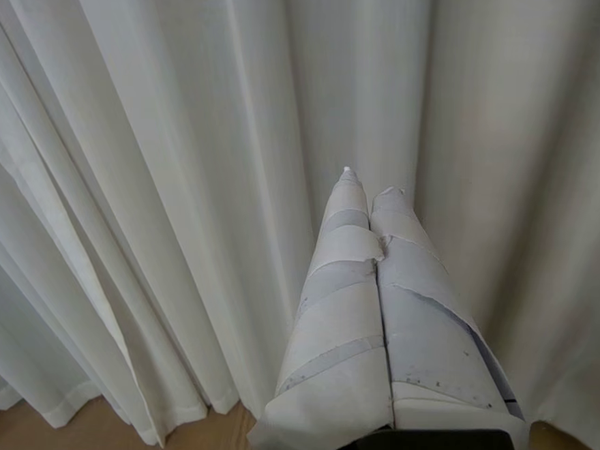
the surface at (114, 93) distance to camera - 65.6 centimetres.
depth separation the surface at (296, 97) to the surface at (526, 282) - 19.8 centimetres.
direct distance the surface at (296, 97)–the surface at (416, 92) - 16.6 centimetres.
camera depth of the surface at (288, 234) - 77.4 centimetres.
depth order the surface at (483, 281) vs the surface at (416, 92) - farther - The surface at (483, 281).
the surface at (288, 234) distance from the surface at (244, 212) - 8.3 centimetres.
the surface at (244, 212) distance from lens - 76.4 centimetres.
